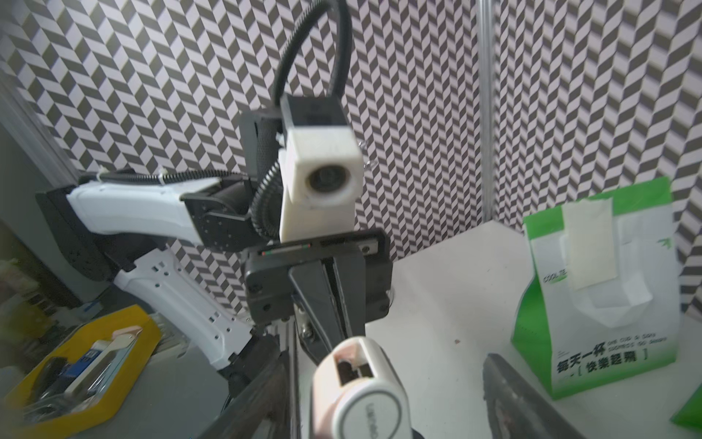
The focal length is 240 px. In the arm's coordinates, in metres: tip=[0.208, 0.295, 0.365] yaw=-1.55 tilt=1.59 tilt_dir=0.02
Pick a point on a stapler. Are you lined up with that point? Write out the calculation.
Stapler: pixel (361, 391)
Where the gripper would land if lowered straight down: (372, 369)
Offset right in the picture ~ 0.000 m
Offset up in the picture ~ -0.017 m
Picture right, in the arm's axes = (cos(yaw), sin(yaw)) = (cos(-1.55), sin(-1.55)) = (0.021, -1.000)
Picture up, in the arm's axes = (-sin(yaw), cos(yaw)) = (1.000, 0.021)
Move = offset right * picture right + offset up * picture up = 0.000 * (0.021, -1.000) + (-0.017) * (1.000, 0.021) = (-0.017, 0.000) m
Target = tip + move = (0.208, 0.295) + (-0.017, 0.000) = (0.191, 0.295) m
Length of the move = sqrt((-0.017)**2 + 0.000**2) = 0.017 m
Lined up (within 0.02 m)? 0.017 < 0.02, so yes
